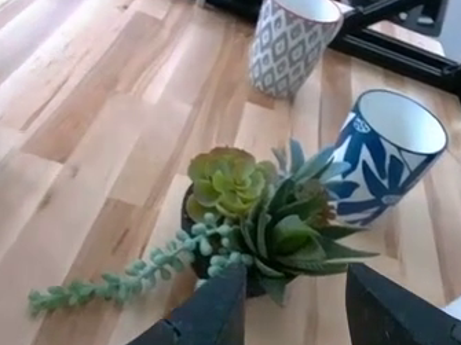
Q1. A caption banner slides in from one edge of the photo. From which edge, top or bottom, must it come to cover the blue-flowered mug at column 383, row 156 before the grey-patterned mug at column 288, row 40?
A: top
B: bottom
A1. B

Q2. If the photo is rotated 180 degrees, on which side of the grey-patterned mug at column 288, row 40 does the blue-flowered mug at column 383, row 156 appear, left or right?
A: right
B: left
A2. B

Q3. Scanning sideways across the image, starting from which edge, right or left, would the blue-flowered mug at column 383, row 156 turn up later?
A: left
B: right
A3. A

